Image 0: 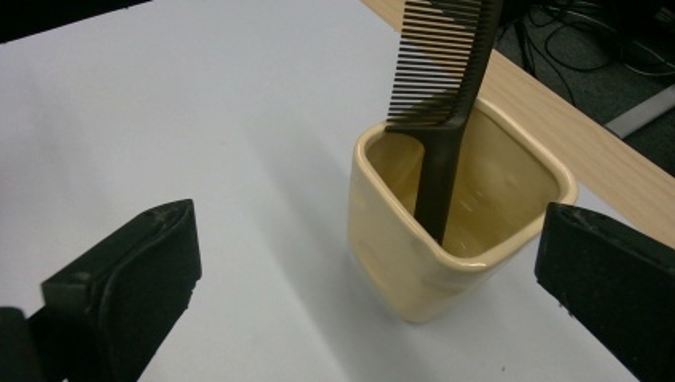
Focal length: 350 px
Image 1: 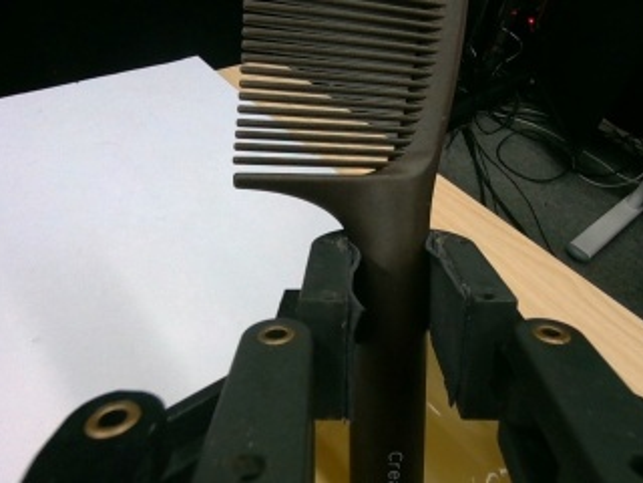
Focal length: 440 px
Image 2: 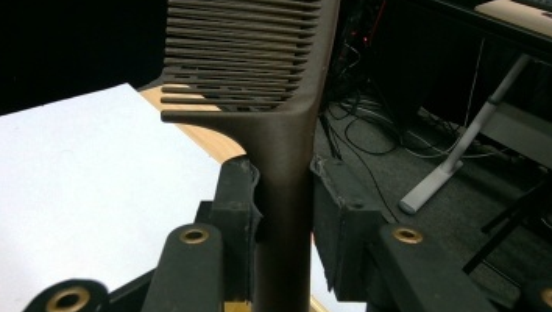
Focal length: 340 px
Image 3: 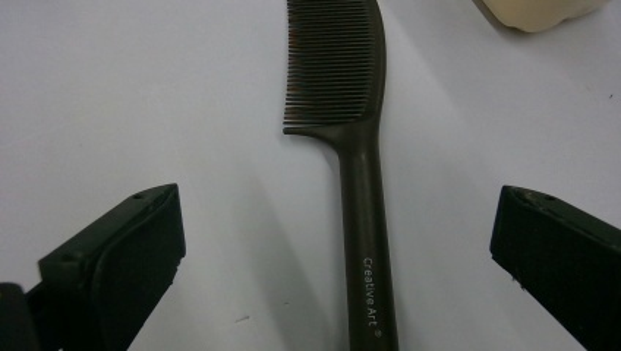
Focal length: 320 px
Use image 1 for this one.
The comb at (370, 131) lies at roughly 0.098 m from the camera.
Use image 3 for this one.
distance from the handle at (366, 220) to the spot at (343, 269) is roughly 0.028 m
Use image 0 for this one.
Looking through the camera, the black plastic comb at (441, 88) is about 0.169 m away.
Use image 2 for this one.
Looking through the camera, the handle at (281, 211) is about 0.097 m away.
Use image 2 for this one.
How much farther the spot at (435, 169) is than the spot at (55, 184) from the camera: 1.239 m.
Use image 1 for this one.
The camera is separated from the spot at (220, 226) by 0.308 m.
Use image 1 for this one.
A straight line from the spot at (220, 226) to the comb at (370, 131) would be 0.226 m long.
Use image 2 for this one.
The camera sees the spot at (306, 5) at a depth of 0.099 m.
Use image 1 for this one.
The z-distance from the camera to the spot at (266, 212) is 0.321 m.
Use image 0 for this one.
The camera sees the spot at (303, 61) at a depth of 0.361 m.
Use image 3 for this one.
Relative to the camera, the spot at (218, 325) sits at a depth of 0.134 m.
